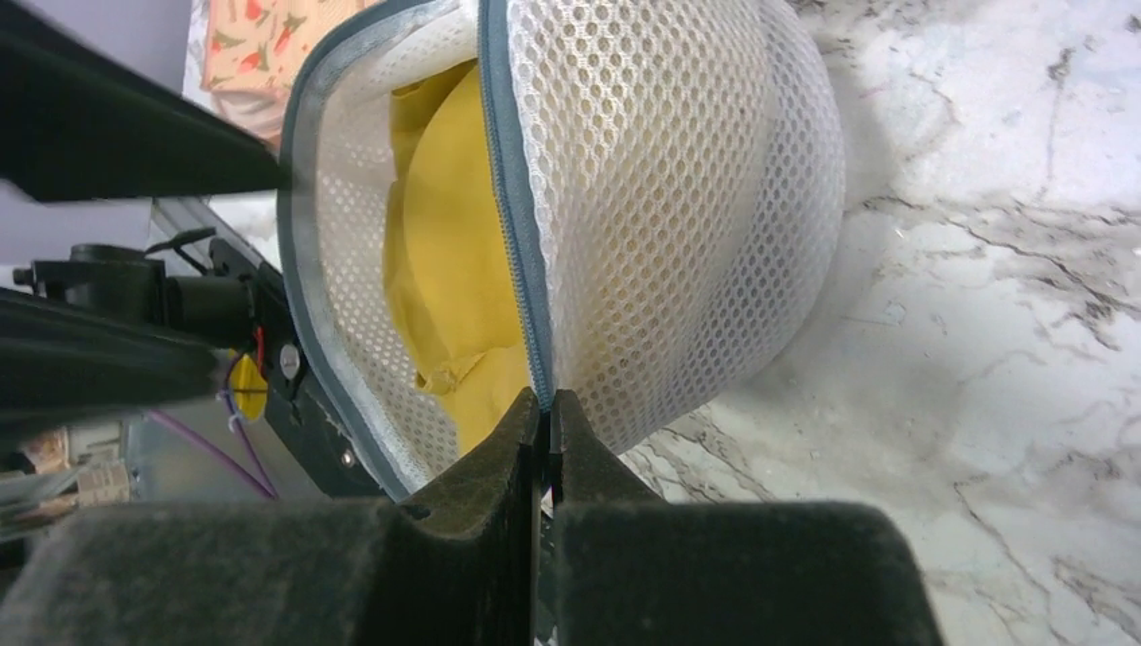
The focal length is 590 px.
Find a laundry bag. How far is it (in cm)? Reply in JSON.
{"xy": [560, 207], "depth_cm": 12.2}
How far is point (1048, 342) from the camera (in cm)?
17.3
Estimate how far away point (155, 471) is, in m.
0.71
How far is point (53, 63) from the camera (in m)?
0.11
